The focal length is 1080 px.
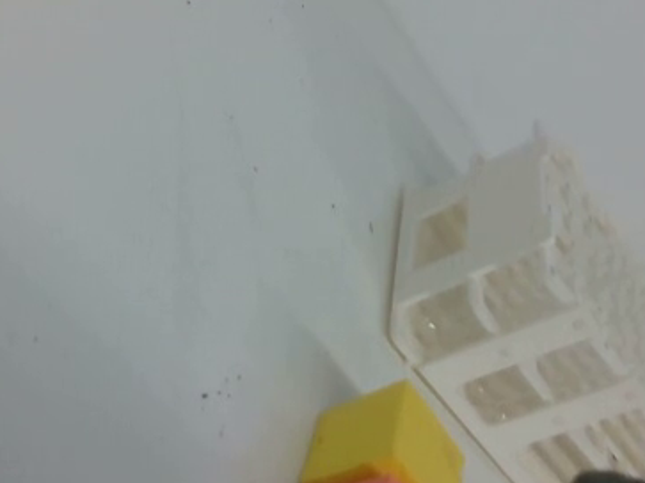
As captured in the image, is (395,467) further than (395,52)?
No

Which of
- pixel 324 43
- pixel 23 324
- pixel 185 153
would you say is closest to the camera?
pixel 23 324

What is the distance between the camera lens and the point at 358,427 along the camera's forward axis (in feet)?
1.068

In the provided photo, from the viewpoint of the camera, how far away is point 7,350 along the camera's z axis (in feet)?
0.812

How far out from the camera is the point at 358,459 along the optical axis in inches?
12.22

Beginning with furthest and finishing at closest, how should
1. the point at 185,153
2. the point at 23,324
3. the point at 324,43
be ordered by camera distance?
1. the point at 324,43
2. the point at 185,153
3. the point at 23,324

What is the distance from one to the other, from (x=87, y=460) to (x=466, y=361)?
19.5 cm

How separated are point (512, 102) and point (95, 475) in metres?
0.448

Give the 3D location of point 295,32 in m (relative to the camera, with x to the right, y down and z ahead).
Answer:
(-0.012, -0.094, 0.489)

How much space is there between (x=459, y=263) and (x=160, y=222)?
14.1 centimetres

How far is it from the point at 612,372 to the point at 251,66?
0.182m

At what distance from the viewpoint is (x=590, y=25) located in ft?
2.028

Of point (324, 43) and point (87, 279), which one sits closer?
point (87, 279)

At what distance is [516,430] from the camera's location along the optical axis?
1.396ft

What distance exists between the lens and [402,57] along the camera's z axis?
1.954ft

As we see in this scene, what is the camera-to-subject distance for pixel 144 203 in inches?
12.76

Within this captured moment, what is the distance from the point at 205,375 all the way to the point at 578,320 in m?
0.158

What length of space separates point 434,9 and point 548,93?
0.082 metres

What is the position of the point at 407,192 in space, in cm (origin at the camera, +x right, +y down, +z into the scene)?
(3.9, -2.2, 50.1)

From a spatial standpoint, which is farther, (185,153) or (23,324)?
(185,153)

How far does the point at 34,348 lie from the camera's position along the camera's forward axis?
10.03 inches

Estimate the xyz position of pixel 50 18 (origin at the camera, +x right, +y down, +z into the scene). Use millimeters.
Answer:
(-85, -70, 336)

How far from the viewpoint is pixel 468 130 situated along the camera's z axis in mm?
625
